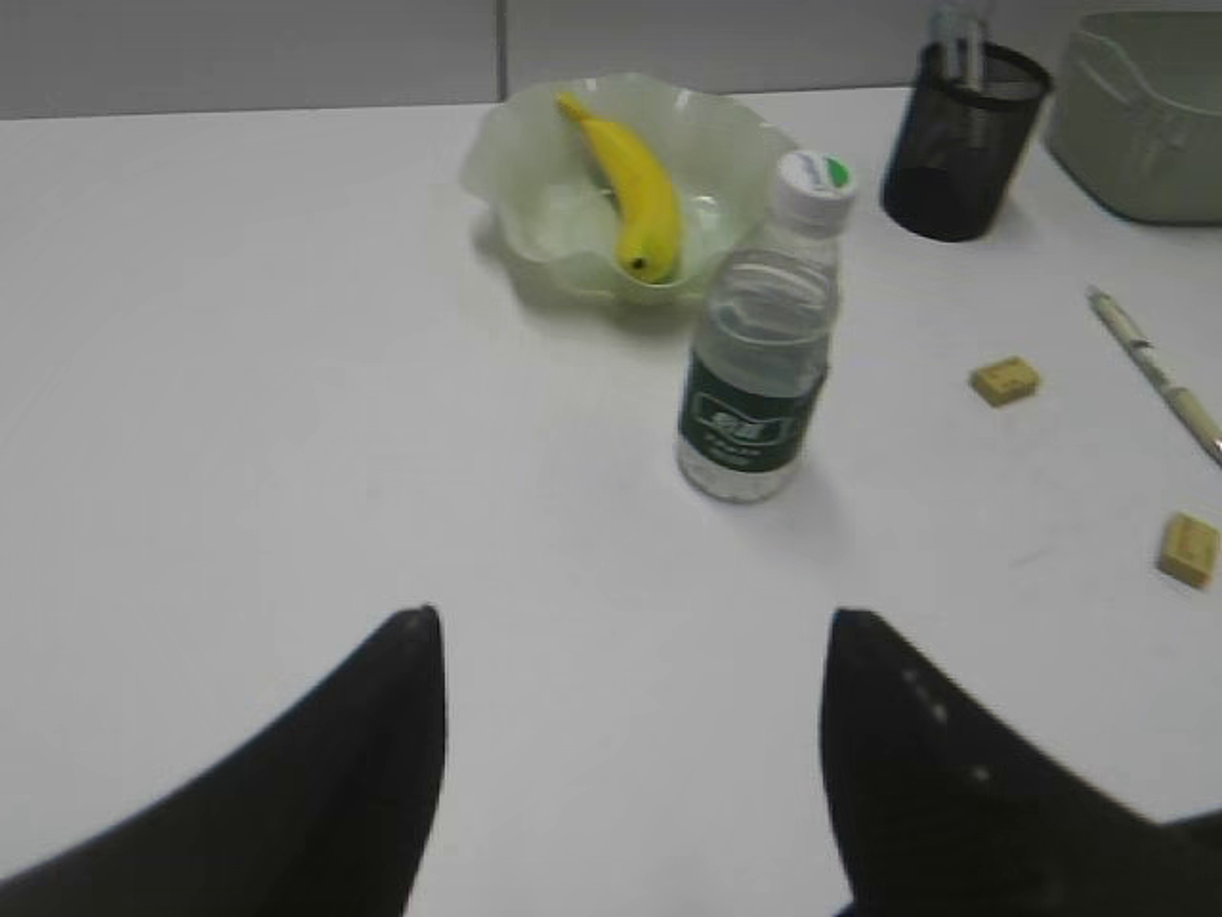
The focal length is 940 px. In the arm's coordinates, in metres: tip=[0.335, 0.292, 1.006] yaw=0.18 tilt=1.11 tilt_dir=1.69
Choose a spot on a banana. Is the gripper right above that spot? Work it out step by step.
Banana: pixel (652, 224)
Where the gripper would land: below the image
Offset right in the image ≈ 0.040 m
Offset up in the image ≈ 0.377 m
Image right, in the arm's axes = (cos(yaw), sin(yaw)) = (cos(0.18), sin(0.18)) = (0.984, 0.179)
Image up, in the arm's axes = (-sin(yaw), cos(yaw)) = (-0.179, 0.984)
Move = offset right × image right + offset up × image up = 0.040 × (0.984, 0.179) + 0.377 × (-0.179, 0.984) = (-0.028, 0.378) m
New position = tip + move = (0.335, 0.292) + (-0.028, 0.378) = (0.307, 0.670) m
Distance to move = √((-0.028)² + 0.378²) = 0.379 m
Lined up (within 0.02 m)? 0.379 ≥ 0.02, so no
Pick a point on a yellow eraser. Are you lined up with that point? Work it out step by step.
Yellow eraser: pixel (1190, 543)
Where the gripper would land: below the image
Offset right in the image ≈ 0.299 m
Offset up in the image ≈ 0.206 m
Image right, in the arm's axes = (cos(yaw), sin(yaw)) = (cos(0.18), sin(0.18)) = (0.984, 0.179)
Image up, in the arm's axes = (-sin(yaw), cos(yaw)) = (-0.179, 0.984)
Move = offset right × image right + offset up × image up = 0.299 × (0.984, 0.179) + 0.206 × (-0.179, 0.984) = (0.257, 0.256) m
New position = tip + move = (0.335, 0.292) + (0.257, 0.256) = (0.592, 0.548) m
Distance to move = √(0.257² + 0.256²) = 0.363 m
Lined up (within 0.02 m)? 0.363 ≥ 0.02, so no
